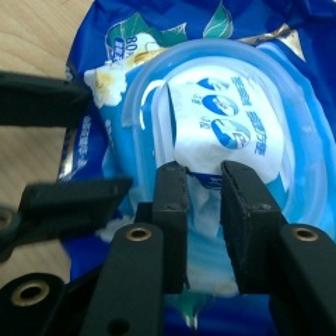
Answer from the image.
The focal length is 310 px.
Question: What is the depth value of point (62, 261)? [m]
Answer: The depth is 0.132 meters.

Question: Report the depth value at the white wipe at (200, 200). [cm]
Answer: Looks like 9.4 centimeters.

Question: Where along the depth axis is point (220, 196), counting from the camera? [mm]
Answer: Looks like 93 millimeters.

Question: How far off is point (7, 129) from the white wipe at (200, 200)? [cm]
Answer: 12.9 centimeters or so.

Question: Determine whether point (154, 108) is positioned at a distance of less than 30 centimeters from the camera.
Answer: yes

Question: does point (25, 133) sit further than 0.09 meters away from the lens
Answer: yes

